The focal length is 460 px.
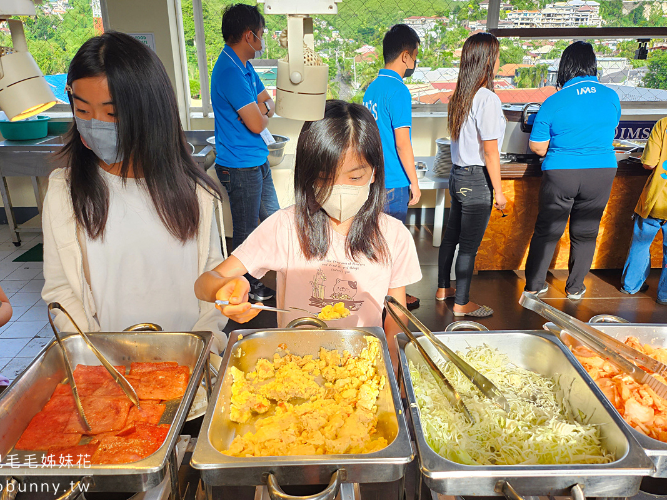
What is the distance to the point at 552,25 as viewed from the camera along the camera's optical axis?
16.8ft

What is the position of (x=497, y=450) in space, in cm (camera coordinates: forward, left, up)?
(101, -36, -44)

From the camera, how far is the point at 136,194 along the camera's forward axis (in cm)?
144

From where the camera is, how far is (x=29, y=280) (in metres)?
3.76

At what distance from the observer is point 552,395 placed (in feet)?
3.86

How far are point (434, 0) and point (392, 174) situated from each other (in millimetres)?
3050

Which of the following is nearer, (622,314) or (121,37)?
(121,37)

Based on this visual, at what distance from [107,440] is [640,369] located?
4.07 ft

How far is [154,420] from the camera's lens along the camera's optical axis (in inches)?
39.7

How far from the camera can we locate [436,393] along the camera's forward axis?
1164 millimetres

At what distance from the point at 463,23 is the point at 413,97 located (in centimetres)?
91

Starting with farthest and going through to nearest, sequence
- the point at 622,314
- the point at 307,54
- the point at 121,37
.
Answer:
the point at 622,314
the point at 121,37
the point at 307,54

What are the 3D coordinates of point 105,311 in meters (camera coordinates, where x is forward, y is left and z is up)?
(1.45, 0.72, -0.20)

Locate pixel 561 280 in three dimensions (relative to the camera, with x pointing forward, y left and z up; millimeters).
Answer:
(3777, -1879, -250)

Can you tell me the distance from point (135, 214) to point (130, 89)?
373 millimetres

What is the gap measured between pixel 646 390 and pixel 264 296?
8.66ft

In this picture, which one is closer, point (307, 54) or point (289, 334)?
point (307, 54)

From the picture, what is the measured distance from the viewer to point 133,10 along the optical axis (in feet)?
14.6

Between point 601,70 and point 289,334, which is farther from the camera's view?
point 601,70

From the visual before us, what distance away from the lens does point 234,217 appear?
3175 mm

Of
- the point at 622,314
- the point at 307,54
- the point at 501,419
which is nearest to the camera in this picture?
the point at 307,54

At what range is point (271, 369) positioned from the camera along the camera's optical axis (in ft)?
3.86

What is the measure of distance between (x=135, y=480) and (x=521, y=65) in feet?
18.0
